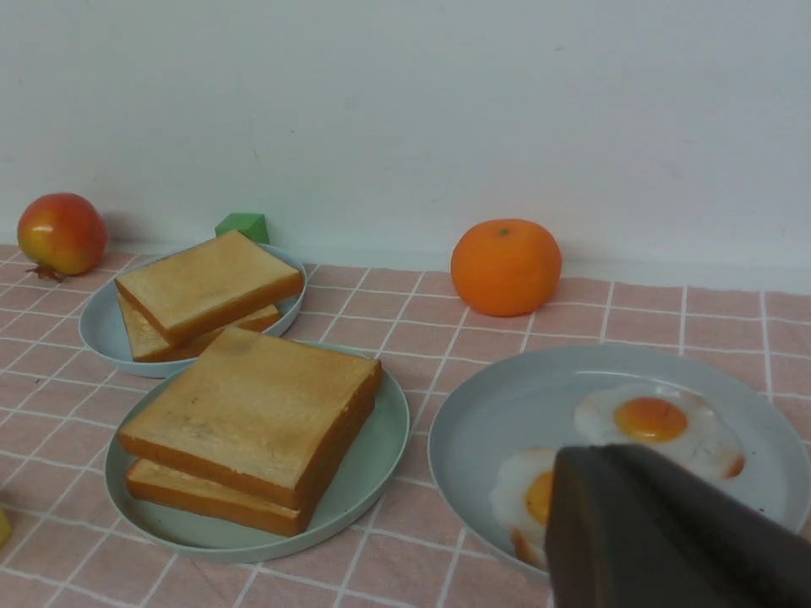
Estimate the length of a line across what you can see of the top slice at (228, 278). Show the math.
Physical size ≈ 11.5 cm
Opposite edges: (141, 314), (277, 259)
Apparent size = √((277 − 141)² + (314 − 259)²) = 147 px
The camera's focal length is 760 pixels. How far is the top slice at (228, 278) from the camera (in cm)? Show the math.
Depth = focal length × physical size ÷ apparent size = 760 × 11.5 ÷ 147 = 59.5 cm
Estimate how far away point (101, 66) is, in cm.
67.2
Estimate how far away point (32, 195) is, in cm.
80.3
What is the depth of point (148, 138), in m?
0.699
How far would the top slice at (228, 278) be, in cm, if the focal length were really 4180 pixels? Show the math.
Depth = focal length × physical size ÷ apparent size = 4180 × 11.5 ÷ 147 = 327.0 cm
